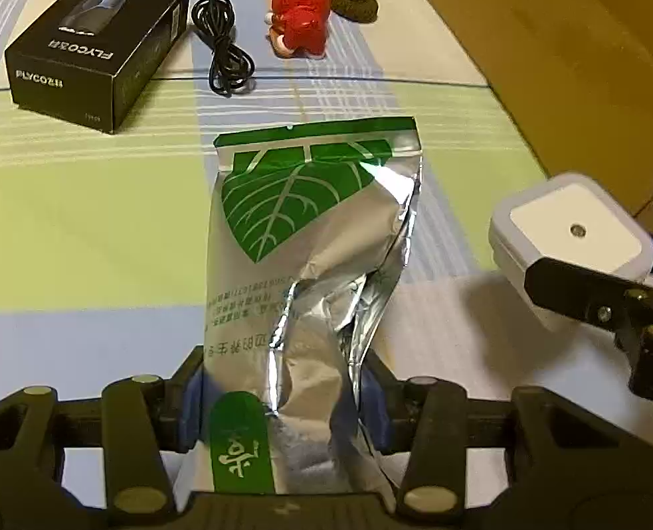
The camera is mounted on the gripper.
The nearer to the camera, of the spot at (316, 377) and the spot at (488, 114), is the spot at (316, 377).
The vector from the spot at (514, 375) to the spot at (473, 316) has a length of 4 cm.
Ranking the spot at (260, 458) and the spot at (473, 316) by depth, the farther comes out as the spot at (473, 316).
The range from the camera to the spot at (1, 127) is 25 cm.
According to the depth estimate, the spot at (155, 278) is 23 cm from the camera.
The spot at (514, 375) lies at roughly 25 cm from the camera.
